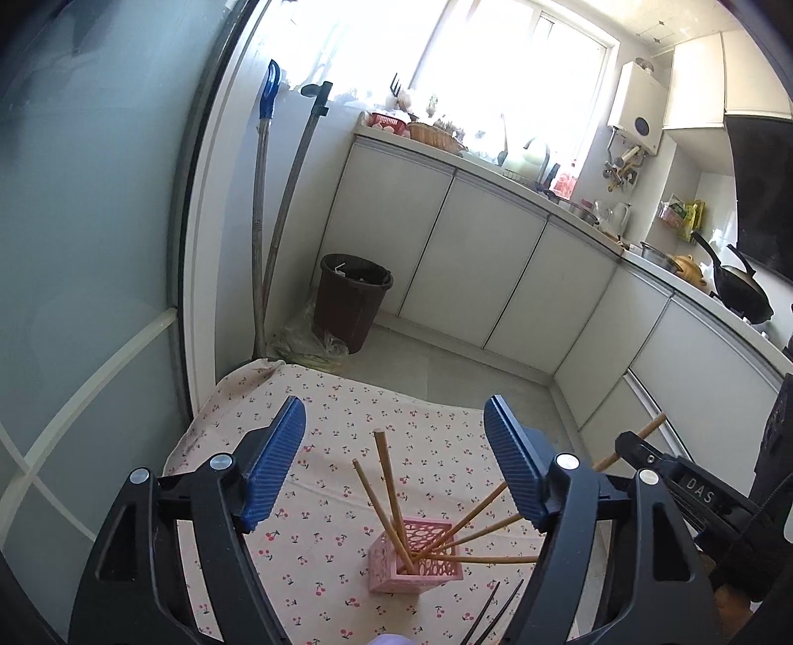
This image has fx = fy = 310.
The pink basket at column 430, row 569 sits, compared with the cherry-print cloth at column 310, row 549, to the right in the photo.
The dark bin at column 348, row 301 reaches the pink basket at column 430, row 569 after moving, by the camera's directions, 0.194 m to the right, 0.339 m down and 0.724 m back.
Looking at the image, the cherry-print cloth at column 310, row 549 is positioned relative to the dark bin at column 348, row 301 in this vertical direction: down.
the cherry-print cloth at column 310, row 549 is the destination; in depth from the camera, the dark bin at column 348, row 301 goes closer
